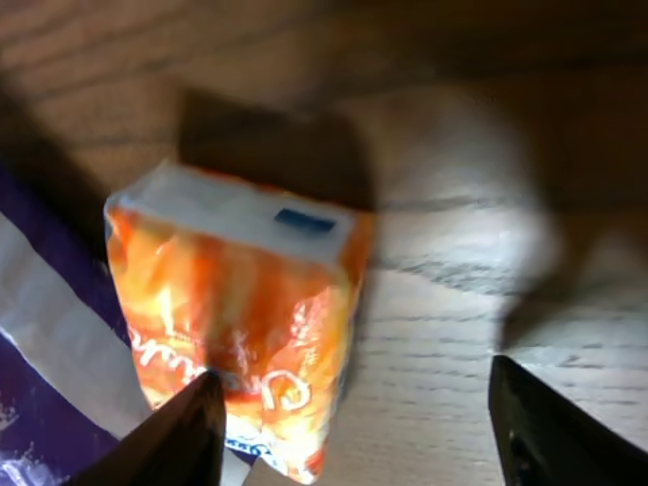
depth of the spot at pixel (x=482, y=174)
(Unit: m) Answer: ~0.079 metres
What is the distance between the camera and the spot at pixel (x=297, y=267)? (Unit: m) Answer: ~0.077 metres
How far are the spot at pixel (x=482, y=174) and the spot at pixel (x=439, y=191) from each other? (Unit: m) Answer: ~0.009 metres
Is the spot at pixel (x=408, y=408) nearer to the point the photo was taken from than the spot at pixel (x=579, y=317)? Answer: No
